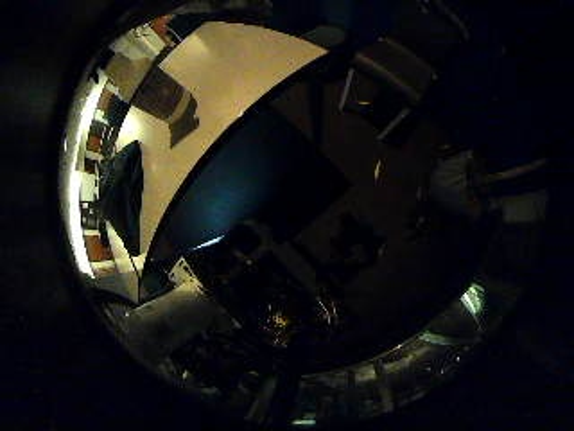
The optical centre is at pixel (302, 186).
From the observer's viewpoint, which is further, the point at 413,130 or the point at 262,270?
the point at 413,130

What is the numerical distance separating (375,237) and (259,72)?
1149 millimetres

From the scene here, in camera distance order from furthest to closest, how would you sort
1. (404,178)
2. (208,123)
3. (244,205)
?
(404,178) → (244,205) → (208,123)

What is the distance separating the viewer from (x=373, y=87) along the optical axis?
1.037 metres

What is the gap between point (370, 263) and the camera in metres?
0.895

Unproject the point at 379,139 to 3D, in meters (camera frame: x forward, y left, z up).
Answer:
(0.958, -0.598, 0.334)

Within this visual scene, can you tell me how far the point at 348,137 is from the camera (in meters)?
1.002

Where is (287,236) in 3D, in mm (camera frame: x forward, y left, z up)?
(789, 101, -339)

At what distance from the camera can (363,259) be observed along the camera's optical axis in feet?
2.961

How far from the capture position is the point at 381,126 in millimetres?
993

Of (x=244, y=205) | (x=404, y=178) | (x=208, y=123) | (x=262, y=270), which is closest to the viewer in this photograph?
(x=208, y=123)

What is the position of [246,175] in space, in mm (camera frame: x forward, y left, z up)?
(779, 351, 37)

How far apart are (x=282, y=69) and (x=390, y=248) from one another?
125.9cm

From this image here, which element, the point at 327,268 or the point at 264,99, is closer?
the point at 264,99

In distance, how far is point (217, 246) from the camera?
551 millimetres

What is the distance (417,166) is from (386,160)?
0.318 metres

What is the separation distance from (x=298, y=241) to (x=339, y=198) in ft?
1.423

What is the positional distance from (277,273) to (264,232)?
0.216 meters

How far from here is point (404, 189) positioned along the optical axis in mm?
933

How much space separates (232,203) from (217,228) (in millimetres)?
154

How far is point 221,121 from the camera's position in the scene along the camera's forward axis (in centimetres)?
17.5

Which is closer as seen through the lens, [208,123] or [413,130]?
[208,123]

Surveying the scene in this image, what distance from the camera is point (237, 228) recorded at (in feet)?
1.941
